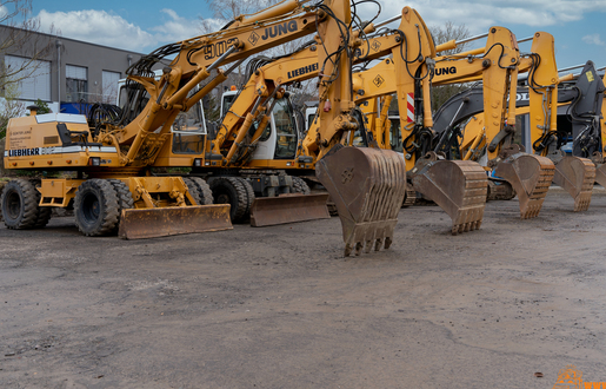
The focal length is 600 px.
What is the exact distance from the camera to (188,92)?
11.3 meters

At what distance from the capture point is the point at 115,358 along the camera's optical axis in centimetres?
371

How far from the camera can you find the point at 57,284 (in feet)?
20.0

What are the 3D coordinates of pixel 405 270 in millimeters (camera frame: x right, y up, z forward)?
(1117, -827, 6497)

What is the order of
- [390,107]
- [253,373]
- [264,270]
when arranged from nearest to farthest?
[253,373] < [264,270] < [390,107]

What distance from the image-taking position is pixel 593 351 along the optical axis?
12.0ft

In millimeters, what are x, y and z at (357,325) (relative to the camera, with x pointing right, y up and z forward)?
(394, -952, 4344)

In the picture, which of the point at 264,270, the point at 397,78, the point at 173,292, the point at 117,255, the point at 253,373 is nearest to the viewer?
the point at 253,373

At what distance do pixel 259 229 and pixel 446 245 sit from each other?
398 centimetres

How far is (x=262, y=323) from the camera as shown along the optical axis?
4.45 meters

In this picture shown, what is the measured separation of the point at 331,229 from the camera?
10.9m

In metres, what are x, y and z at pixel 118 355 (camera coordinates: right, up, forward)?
(-1.15, -1.00, 3.78)

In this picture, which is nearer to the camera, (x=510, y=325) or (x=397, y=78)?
(x=510, y=325)

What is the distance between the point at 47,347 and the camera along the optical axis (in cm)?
400

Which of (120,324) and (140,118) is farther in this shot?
(140,118)

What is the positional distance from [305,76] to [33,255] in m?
6.04

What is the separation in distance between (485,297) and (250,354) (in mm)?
2377

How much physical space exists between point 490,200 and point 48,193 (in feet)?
40.5

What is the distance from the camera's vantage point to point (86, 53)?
37.2 meters

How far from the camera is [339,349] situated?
3.82 meters

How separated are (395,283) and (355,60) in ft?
24.6

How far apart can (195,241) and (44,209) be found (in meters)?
4.22
